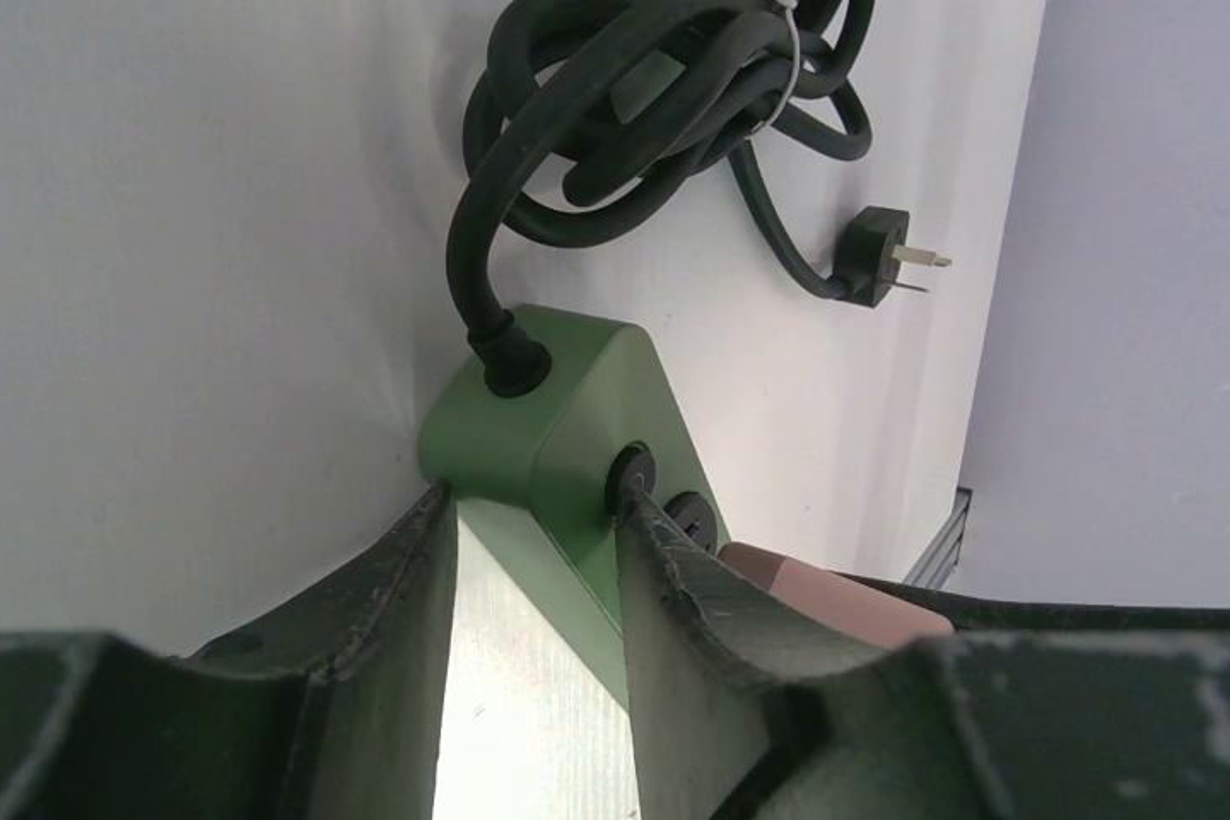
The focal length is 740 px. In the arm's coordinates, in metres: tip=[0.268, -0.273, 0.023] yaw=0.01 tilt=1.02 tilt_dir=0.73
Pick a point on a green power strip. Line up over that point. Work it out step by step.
Green power strip: at (521, 451)
Spot straight below the gripper: (535, 499)
Gap right in the picture ≈ -0.012 m
Gap up in the picture ≈ 0.015 m
Picture right, in the arm's axes = (cos(yaw), sin(yaw)) = (cos(0.01), sin(0.01)) = (1.000, 0.010)
Picture up, in the arm's axes = (-sin(yaw), cos(yaw)) = (-0.010, 1.000)
Move = gap right × picture right + gap up × picture up = -0.012 × (1.000, 0.010) + 0.015 × (-0.010, 1.000) = (-0.012, 0.015) m
New position = tip + move = (0.268, -0.273) + (-0.012, 0.015) = (0.256, -0.258) m
Distance to move = √((-0.012)² + 0.015²) = 0.019 m
Lined up to begin with (within 0.02 m)? 0.019 < 0.02, so yes
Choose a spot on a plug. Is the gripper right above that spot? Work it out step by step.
Plug: at (873, 251)
Spot straight below the gripper: (535, 499)
Gap right in the picture ≈ 0.206 m
Gap up in the picture ≈ 0.038 m
Picture right, in the arm's axes = (cos(yaw), sin(yaw)) = (cos(0.01), sin(0.01)) = (1.000, 0.010)
Picture up, in the arm's axes = (-sin(yaw), cos(yaw)) = (-0.010, 1.000)
Move = gap right × picture right + gap up × picture up = 0.206 × (1.000, 0.010) + 0.038 × (-0.010, 1.000) = (0.206, 0.040) m
New position = tip + move = (0.268, -0.273) + (0.206, 0.040) = (0.474, -0.233) m
Distance to move = √(0.206² + 0.040²) = 0.210 m
Lined up (within 0.02 m)? 0.210 ≥ 0.02, so no
